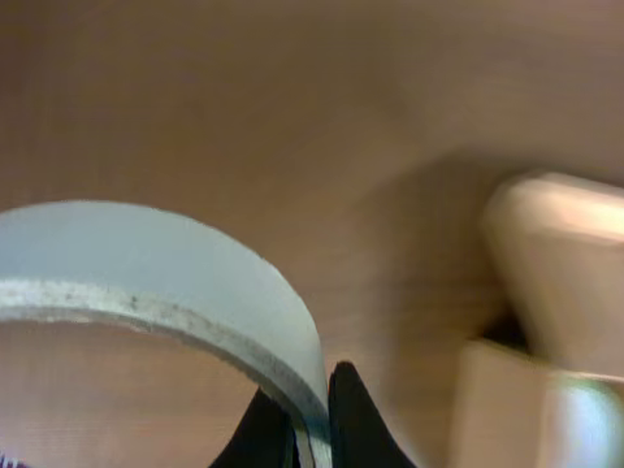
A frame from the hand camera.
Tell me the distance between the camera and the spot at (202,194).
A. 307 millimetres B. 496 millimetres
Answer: A.
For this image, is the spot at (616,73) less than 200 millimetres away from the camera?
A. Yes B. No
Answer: B.
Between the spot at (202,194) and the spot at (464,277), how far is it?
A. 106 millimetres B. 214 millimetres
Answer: B.
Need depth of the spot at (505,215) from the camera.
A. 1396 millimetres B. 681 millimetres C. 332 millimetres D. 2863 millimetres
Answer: C.
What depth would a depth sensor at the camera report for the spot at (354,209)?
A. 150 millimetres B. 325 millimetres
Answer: B.
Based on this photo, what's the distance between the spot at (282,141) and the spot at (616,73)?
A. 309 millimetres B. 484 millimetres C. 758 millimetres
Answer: A.
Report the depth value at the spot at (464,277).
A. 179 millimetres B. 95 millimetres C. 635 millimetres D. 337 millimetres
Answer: D.
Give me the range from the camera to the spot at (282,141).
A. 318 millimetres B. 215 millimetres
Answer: A.
